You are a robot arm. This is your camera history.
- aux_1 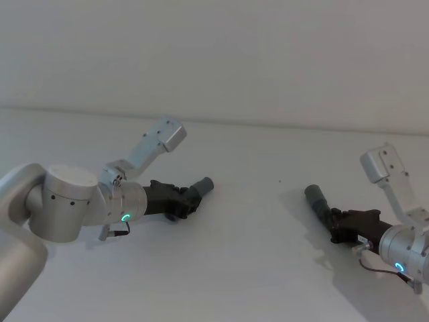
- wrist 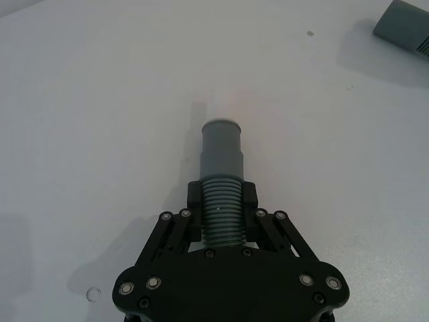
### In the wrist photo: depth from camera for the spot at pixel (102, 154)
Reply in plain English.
Looks like 17.9 cm.

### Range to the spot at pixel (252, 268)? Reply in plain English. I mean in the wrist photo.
I'd say 10.0 cm.

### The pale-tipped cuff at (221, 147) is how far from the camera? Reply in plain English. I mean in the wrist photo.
Looks like 15.8 cm.

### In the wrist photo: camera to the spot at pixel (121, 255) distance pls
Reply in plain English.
About 15.7 cm.

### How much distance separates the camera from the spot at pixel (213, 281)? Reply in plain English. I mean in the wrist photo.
About 9.5 cm from the camera.

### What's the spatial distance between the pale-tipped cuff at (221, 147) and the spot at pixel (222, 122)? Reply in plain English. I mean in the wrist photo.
Straight line: 1.9 cm.

